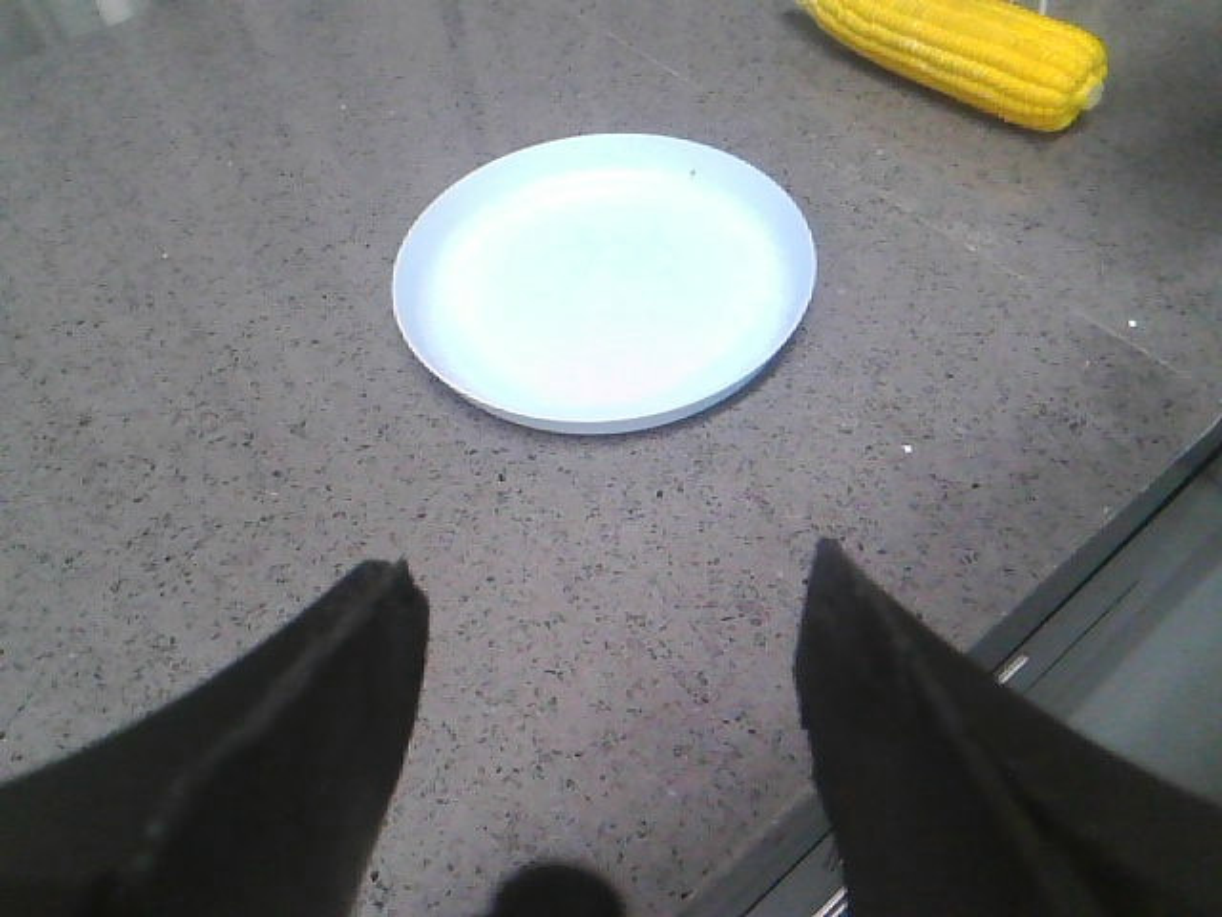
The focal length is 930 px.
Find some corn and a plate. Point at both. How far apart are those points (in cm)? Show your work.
Corn: pixel (1028, 67), depth ≈ 45.1 cm
Plate: pixel (604, 281), depth ≈ 41.9 cm
Offset across the image ≈ 22.8 cm
Depth offset = 45.1 - 41.9 = 3.2 cm
Distance = sqrt(offset across the image^2 + depth offset^2) = sqrt(22.8^2 + 3.2^2) = 23.0 cm
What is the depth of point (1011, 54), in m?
0.46
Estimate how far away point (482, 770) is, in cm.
29.0
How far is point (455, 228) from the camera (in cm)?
44.1
